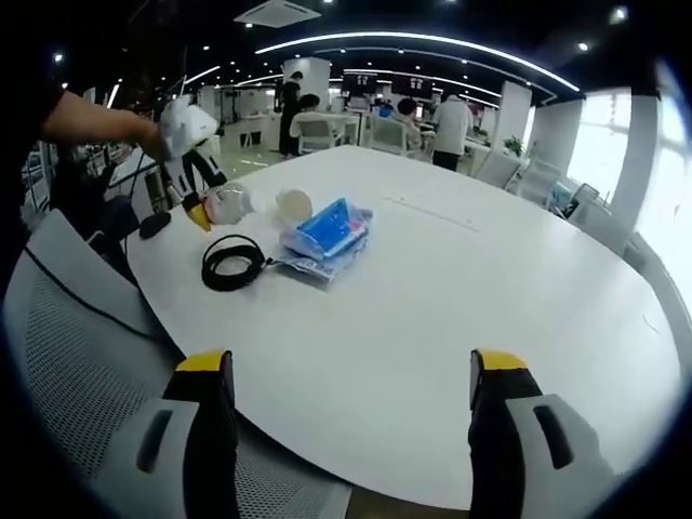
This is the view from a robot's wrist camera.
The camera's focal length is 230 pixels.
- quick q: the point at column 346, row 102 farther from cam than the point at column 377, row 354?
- Yes
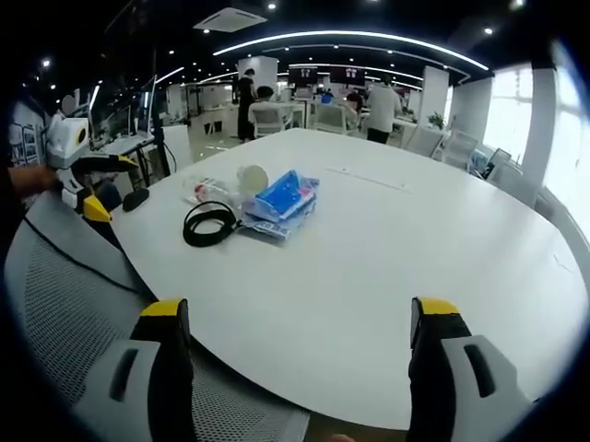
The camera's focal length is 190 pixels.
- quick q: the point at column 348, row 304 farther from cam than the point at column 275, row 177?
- No
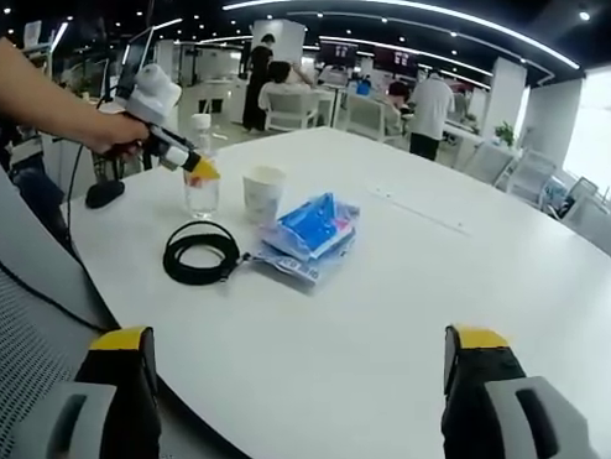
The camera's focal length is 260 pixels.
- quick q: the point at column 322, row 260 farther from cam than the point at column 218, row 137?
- No
